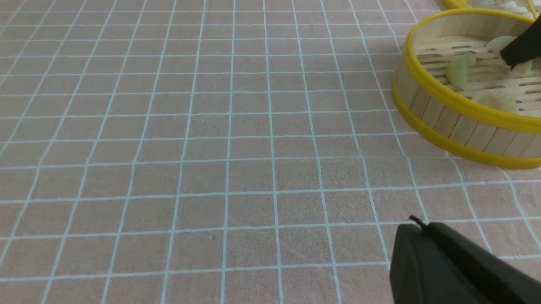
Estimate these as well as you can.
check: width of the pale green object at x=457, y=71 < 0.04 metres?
yes
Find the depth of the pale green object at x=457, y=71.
The pale green object at x=457, y=71 sits about 0.455 metres away.
